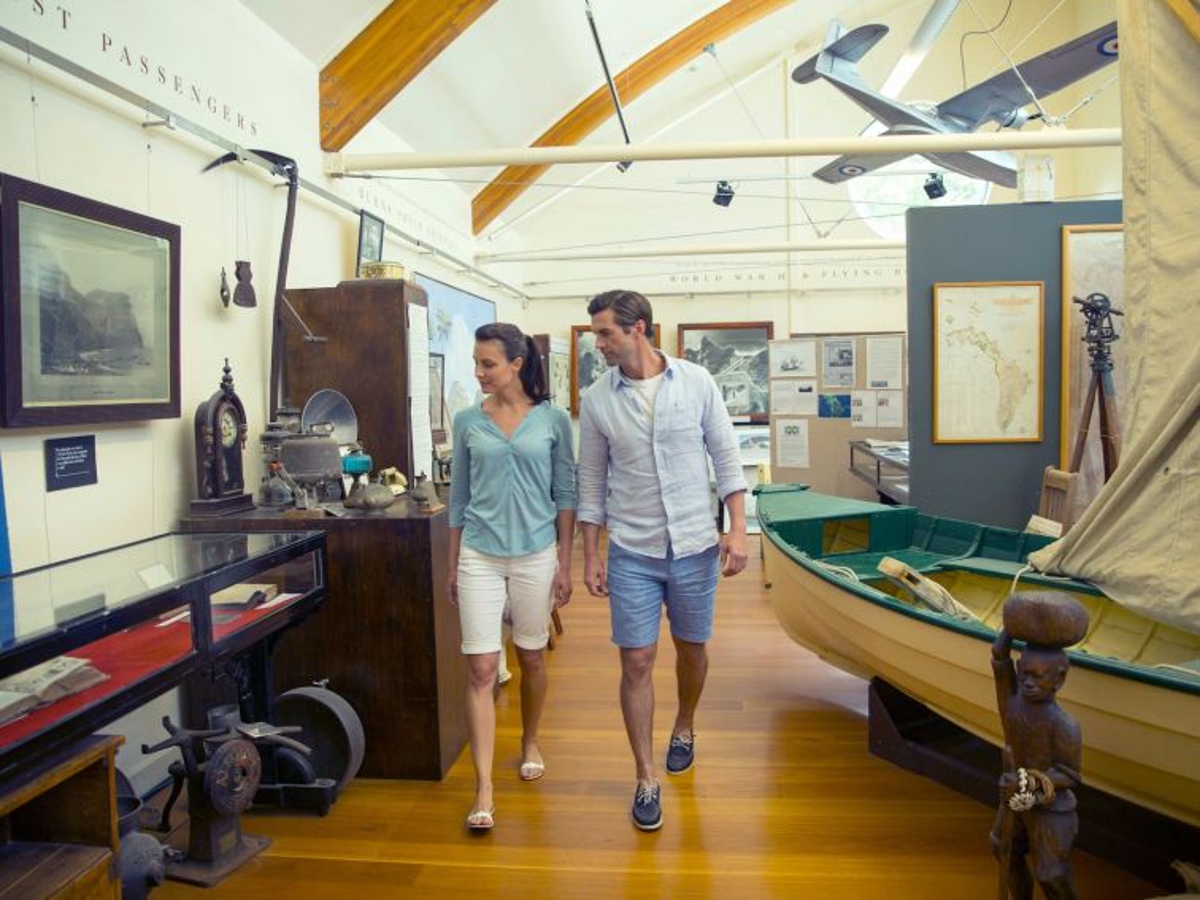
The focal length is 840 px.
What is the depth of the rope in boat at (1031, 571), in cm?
261.5
